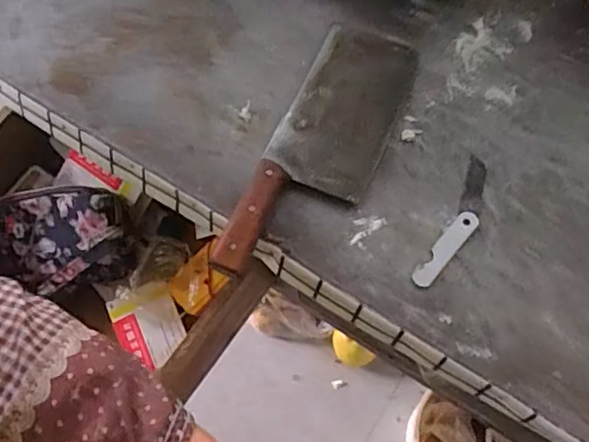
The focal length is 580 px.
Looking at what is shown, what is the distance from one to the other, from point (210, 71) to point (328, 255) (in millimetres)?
240

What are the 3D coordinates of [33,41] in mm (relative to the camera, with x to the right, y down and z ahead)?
(-287, -197, 636)

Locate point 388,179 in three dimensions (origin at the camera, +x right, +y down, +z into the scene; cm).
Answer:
(9.1, -4.0, 55.8)

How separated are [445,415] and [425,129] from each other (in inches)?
27.48

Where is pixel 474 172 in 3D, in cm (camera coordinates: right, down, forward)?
(17.4, -4.7, 56.0)

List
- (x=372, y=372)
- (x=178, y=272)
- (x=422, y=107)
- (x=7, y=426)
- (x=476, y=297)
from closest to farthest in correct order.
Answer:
(x=7, y=426)
(x=476, y=297)
(x=422, y=107)
(x=178, y=272)
(x=372, y=372)

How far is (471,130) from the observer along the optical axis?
58.3cm

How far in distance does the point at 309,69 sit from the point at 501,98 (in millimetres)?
199

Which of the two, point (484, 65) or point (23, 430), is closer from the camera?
point (23, 430)

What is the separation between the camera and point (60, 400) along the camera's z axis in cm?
27.2

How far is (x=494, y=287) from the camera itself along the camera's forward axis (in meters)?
0.516

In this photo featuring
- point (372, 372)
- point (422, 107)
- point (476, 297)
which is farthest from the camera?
point (372, 372)

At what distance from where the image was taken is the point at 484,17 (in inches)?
24.77

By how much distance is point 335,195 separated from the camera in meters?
0.548

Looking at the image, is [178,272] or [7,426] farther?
[178,272]

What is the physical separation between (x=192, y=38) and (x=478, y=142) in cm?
31.9

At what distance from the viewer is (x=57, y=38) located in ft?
2.097

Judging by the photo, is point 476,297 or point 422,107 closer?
point 476,297

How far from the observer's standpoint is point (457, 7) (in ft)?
2.054

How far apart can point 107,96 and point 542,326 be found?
0.482 m

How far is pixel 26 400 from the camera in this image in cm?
26.7

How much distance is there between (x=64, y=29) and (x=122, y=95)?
11.5 centimetres

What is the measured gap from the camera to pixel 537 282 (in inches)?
20.45
